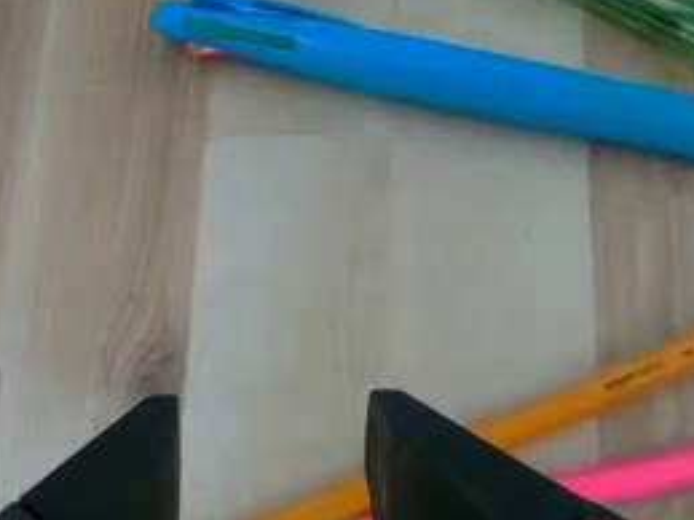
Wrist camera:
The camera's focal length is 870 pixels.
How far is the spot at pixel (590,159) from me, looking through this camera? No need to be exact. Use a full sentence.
The image puts the spot at pixel (590,159) at a depth of 8 inches.

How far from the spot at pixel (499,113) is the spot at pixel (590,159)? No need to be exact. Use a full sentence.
Going straight from the spot at pixel (590,159) to the spot at pixel (499,113) covers 1 inch.

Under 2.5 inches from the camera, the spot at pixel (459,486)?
no

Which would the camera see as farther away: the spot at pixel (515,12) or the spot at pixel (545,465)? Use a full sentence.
Of the two, the spot at pixel (515,12) and the spot at pixel (545,465), the farther is the spot at pixel (515,12).

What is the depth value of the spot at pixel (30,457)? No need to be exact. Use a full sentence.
From the lens, the spot at pixel (30,457) is about 7 inches away.

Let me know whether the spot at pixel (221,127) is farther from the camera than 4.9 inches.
yes

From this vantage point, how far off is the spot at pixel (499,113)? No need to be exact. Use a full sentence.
The estimated depth of the spot at pixel (499,113) from the camera is 8 inches.

